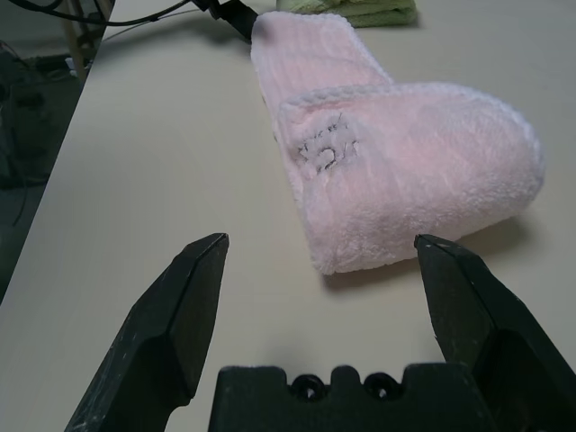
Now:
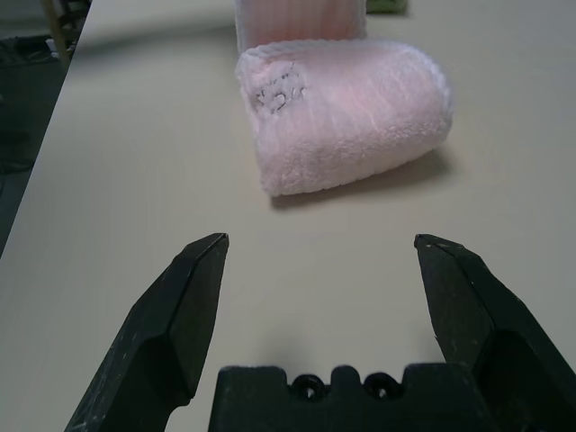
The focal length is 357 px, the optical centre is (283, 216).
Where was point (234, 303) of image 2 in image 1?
hidden
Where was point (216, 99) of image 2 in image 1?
[241, 133]
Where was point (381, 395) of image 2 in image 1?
on the gripper
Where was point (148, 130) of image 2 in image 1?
[167, 170]
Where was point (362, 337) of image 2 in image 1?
out of view
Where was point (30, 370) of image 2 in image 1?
out of view
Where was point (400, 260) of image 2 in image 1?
hidden
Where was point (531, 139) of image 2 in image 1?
out of view
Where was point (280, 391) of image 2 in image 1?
on the gripper
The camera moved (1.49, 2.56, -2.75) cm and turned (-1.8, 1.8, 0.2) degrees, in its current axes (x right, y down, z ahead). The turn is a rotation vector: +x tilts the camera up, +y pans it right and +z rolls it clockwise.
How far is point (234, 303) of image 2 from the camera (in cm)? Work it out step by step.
In image 1: hidden, so can't triangulate
Depth ≈ 17.4 cm
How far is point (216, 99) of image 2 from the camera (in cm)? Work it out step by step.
In image 1: (241, 133)
Lens distortion: small
With the camera's turn undone = (241, 133) rotated by (1.8, -1.8, -0.2) degrees = (229, 121)
Disparity in y = 121 − 99 = 22 px
Pixels from centre = 121 − 216 = -95 px
Depth = (focal length × move down − pixels from centre × move ahead) / disparity = (357 × 2.56 − (-95) × (-2.75)) / 22 = (913.92 − 261.25) / 22 = 652.67 / 22 = 29.7 cm
